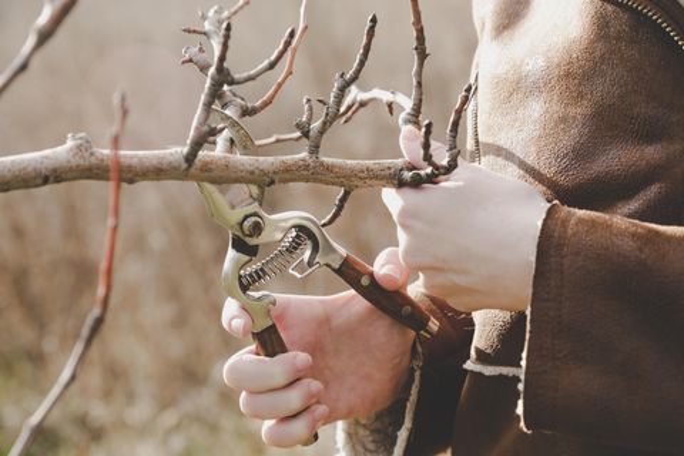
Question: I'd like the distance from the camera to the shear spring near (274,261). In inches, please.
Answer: About 33.2 inches from the camera.

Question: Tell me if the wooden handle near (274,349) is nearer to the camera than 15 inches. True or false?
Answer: false

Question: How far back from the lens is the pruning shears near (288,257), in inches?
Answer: That's 33.6 inches.

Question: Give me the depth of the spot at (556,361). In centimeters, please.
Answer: Maybe 76.7 centimeters.

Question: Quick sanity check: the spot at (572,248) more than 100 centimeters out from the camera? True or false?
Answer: false

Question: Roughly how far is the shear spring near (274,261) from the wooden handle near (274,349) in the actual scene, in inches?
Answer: ~2.6 inches

